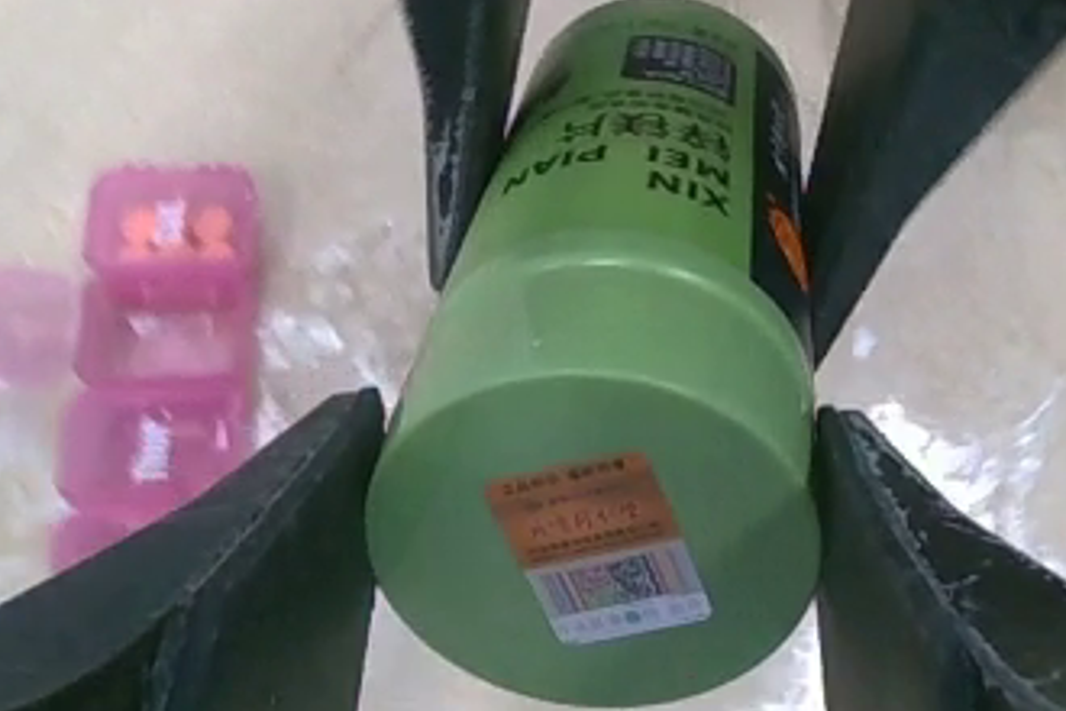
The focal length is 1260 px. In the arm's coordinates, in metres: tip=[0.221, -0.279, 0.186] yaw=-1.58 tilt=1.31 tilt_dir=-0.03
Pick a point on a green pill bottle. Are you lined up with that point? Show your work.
Green pill bottle: at (592, 521)
Spot straight below the gripper: (597, 431)
Gap right in the image ≈ -0.001 m
Gap up in the image ≈ -0.013 m
Image right, in the arm's axes = (cos(yaw), sin(yaw)) = (cos(-1.58), sin(-1.58)) = (-0.009, -1.000)
Image up, in the arm's axes = (-sin(yaw), cos(yaw)) = (1.000, -0.009)
Move = gap right × image right + gap up × image up = -0.001 × (-0.009, -1.000) + (-0.013) × (1.000, -0.009) = (-0.013, 0.001) m
New position = tip + move = (0.221, -0.279) + (-0.013, 0.001) = (0.208, -0.278) m
Distance to move = √((-0.013)² + 0.001²) = 0.013 m
Lined up (within 0.02 m)? 0.013 < 0.02, so yes
